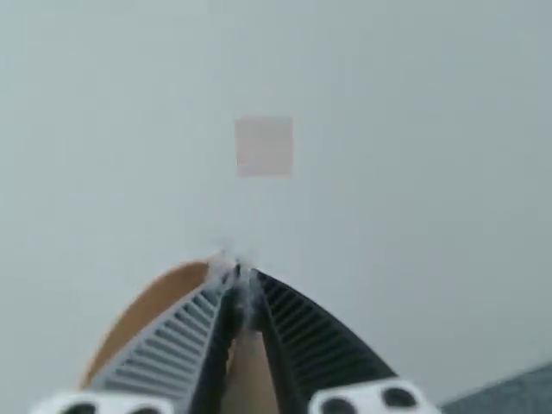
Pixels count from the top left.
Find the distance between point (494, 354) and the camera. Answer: 20.6 inches.
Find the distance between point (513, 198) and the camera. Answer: 19.0 inches.
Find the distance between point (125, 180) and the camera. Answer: 13.2 inches.
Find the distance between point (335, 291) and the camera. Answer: 16.5 inches.
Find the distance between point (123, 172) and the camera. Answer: 13.2 inches.
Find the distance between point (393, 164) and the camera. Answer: 16.5 inches.
